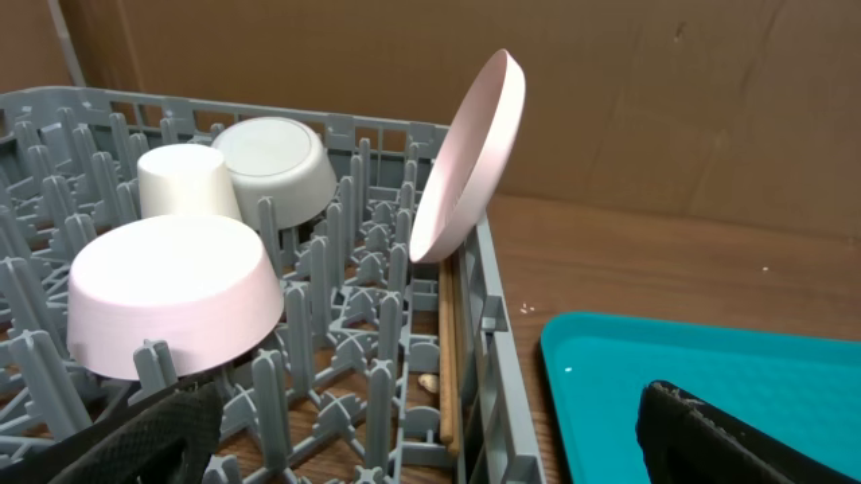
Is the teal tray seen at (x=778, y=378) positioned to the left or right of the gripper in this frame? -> Right
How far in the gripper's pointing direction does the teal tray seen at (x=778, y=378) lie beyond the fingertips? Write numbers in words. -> Nineteen centimetres
